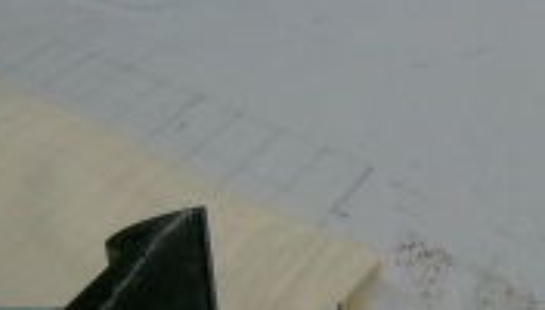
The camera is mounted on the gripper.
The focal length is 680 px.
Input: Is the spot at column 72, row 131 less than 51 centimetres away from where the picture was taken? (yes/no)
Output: yes
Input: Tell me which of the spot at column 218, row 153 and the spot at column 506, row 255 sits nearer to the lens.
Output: the spot at column 506, row 255
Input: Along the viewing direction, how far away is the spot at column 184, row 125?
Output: 26.2 centimetres
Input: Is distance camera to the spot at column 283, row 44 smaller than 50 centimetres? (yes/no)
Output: yes
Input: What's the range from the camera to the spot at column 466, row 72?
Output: 26.8 centimetres
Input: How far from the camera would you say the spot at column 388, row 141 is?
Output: 24.2 centimetres
